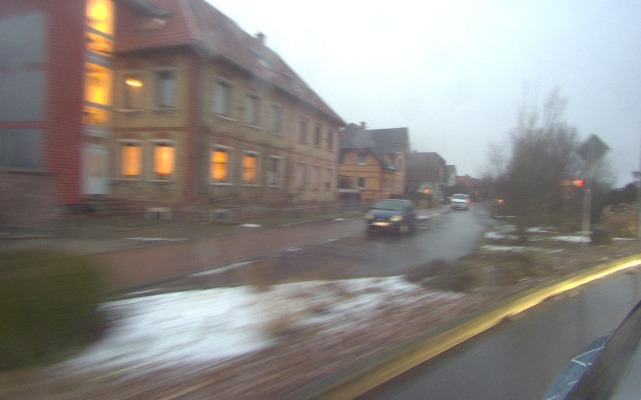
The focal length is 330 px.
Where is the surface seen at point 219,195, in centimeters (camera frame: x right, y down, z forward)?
(-448, -5, 1542)

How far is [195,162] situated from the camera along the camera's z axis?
14.0m

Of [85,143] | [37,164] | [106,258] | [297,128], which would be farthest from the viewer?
[297,128]

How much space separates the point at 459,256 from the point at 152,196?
488 inches

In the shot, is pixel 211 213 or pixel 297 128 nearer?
pixel 211 213

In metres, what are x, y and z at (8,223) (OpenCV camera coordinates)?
(-8.77, 0.74, 9.44)

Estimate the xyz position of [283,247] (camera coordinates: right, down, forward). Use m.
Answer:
(-0.89, 1.36, 9.17)

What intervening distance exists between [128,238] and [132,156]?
26.3ft

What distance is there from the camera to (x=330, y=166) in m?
26.4

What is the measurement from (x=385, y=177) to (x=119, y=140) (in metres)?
29.1

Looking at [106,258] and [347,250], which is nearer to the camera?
[106,258]

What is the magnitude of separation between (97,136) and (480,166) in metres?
15.6

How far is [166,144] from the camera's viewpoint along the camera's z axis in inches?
569

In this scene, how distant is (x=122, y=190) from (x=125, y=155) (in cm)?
156

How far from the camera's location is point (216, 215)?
49.4ft

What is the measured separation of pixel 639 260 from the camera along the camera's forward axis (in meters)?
7.68

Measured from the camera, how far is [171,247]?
8.12 meters

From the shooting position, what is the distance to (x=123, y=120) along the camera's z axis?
15.0 meters

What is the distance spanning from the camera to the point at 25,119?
516 inches

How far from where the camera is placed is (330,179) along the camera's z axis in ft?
87.9

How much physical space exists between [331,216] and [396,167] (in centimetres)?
2438

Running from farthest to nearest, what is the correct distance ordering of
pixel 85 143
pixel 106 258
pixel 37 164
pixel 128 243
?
1. pixel 85 143
2. pixel 37 164
3. pixel 128 243
4. pixel 106 258

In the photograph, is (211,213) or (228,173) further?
(228,173)
